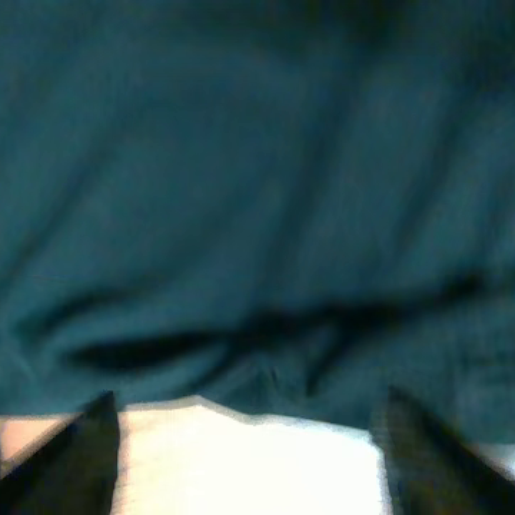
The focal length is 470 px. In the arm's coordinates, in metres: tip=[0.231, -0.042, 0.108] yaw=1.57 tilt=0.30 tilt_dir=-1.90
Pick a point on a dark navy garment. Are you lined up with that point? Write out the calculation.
Dark navy garment: at (283, 206)
Going straight down, the gripper lands at: (324, 250)
Error right in the picture ≈ -0.019 m
Error up in the picture ≈ 0.018 m
Picture right, in the arm's axes = (cos(yaw), sin(yaw)) = (cos(1.57), sin(1.57)) = (0.001, 1.000)
Picture up, in the arm's axes = (-sin(yaw), cos(yaw)) = (-1.000, 0.001)
Move = error right × picture right + error up × picture up = -0.019 × (0.001, 1.000) + 0.018 × (-1.000, 0.001) = (-0.018, -0.019) m
New position = tip + move = (0.231, -0.042) + (-0.018, -0.019) = (0.213, -0.061) m
Length of the move = √((-0.018)² + (-0.019)²) = 0.026 m
Lined up (within 0.02 m)? 0.026 ≥ 0.02, so no
